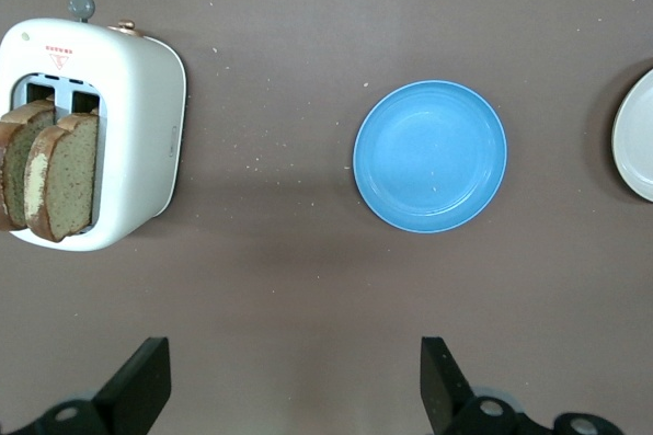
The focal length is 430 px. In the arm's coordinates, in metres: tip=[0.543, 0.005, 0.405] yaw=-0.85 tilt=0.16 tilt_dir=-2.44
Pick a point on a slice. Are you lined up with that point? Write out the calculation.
Slice: at (7, 137)
Spot straight below the gripper: (316, 156)
Gap right in the image ≈ -0.244 m
Gap up in the image ≈ 0.059 m
Image right, in the arm's axes = (cos(yaw), sin(yaw)) = (cos(-0.85), sin(-0.85)) = (0.660, -0.751)
Image up, in the arm's axes = (-sin(yaw), cos(yaw)) = (0.751, 0.660)
Move = gap right · image right + gap up · image up = -0.244 · (0.660, -0.751) + 0.059 · (0.751, 0.660) = (-0.117, 0.222) m
New position = tip + move = (0.543, 0.005) + (-0.117, 0.222) = (0.426, 0.227) m
Length of the move = √((-0.117)² + 0.222²) = 0.251 m
Lined up (within 0.02 m)? 0.251 ≥ 0.02, so no
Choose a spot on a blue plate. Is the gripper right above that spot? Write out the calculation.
Blue plate: at (431, 148)
Spot straight below the gripper: (316, 156)
Gap right in the image ≈ 0.150 m
Gap up in the image ≈ 0.009 m
Image right, in the arm's axes = (cos(yaw), sin(yaw)) = (cos(-0.85), sin(-0.85)) = (0.660, -0.751)
Image up, in the arm's axes = (-sin(yaw), cos(yaw)) = (0.751, 0.660)
Move = gap right · image right + gap up · image up = 0.150 · (0.660, -0.751) + 0.009 · (0.751, 0.660) = (0.106, -0.107) m
New position = tip + move = (0.543, 0.005) + (0.106, -0.107) = (0.649, -0.102) m
Length of the move = √(0.106² + (-0.107)²) = 0.151 m
Lined up (within 0.02 m)? 0.151 ≥ 0.02, so no
